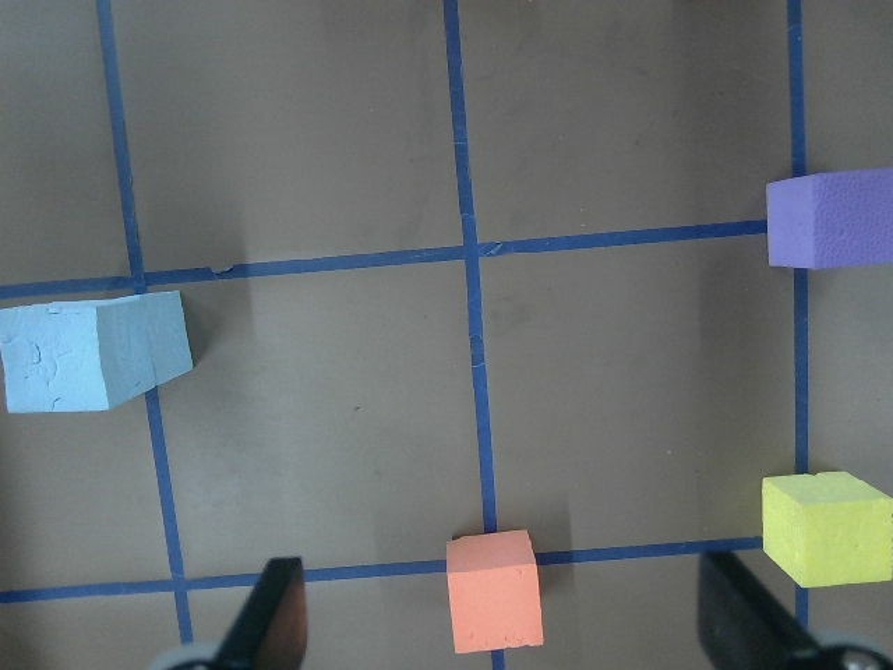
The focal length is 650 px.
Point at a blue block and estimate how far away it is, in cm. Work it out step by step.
Pixel: (88, 355)
Edge pixels: (90, 300), (101, 409)
Apparent size = √((101 - 90)² + (409 - 300)²) = 110 px
Actual size ≈ 6.2 cm
Depth = focal length × actual size / apparent size = 650 × 6.2 / 110 = 36.6 cm
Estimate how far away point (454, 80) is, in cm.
45.2
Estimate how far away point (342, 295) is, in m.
0.473
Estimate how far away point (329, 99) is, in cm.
45.5
